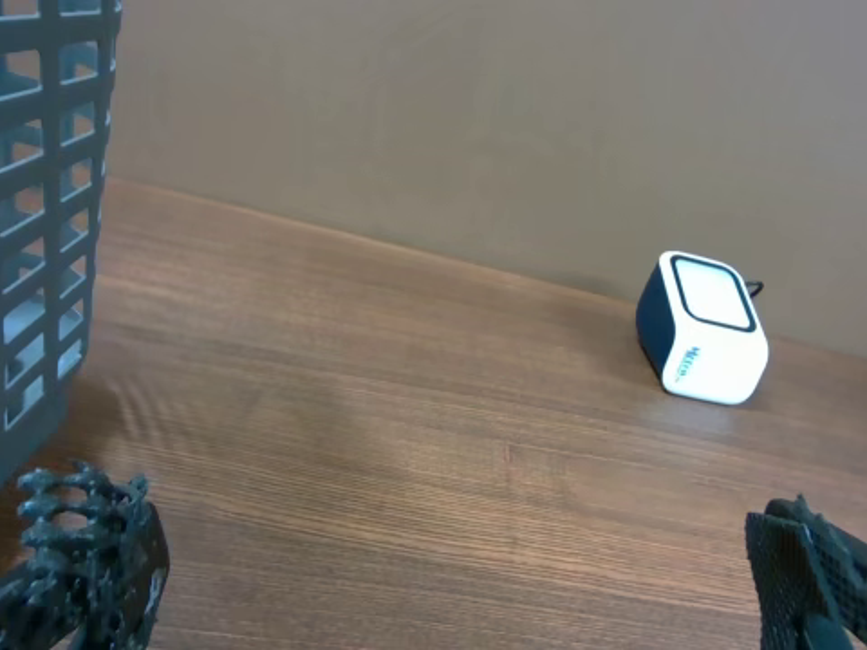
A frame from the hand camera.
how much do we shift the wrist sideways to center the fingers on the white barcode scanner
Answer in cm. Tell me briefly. About 19.7 centimeters to the right, I think.
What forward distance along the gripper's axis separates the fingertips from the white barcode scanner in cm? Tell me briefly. The white barcode scanner: 36.3 centimeters.
